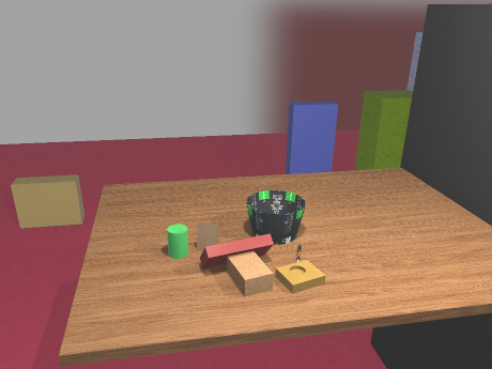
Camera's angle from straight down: 68°
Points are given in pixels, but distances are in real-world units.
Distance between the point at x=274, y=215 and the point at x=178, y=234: 10 in
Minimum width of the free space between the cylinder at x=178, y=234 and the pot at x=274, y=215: 7 in
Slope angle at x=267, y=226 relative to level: 80°
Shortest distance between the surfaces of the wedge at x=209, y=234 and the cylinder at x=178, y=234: 1 in
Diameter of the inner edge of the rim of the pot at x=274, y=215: 6 in
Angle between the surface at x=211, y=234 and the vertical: 13°
